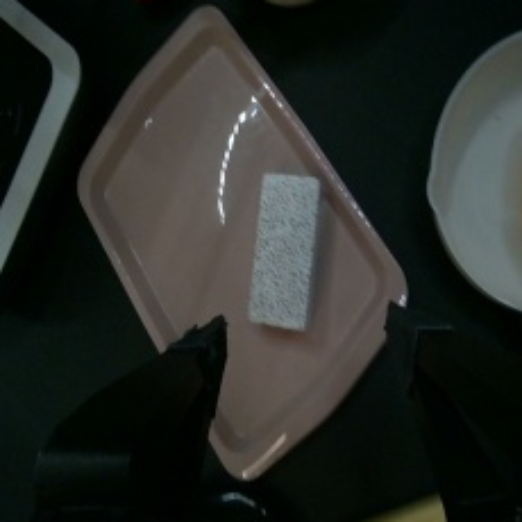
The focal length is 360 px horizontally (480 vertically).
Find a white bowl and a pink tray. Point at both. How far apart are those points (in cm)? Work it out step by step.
White bowl: at (484, 130), depth: about 21.6 cm
Pink tray: at (171, 187), depth: about 26.3 cm
Offset across the image: about 20.7 cm
Depth offset = 26.3 - 21.6 = 4.7 cm
Distance = sqrt(offset across the image^2 + depth offset^2) = sqrt(20.7^2 + 4.7^2) = 21.2 cm
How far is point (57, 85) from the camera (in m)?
0.244
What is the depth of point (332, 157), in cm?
24.0
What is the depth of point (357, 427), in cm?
22.1
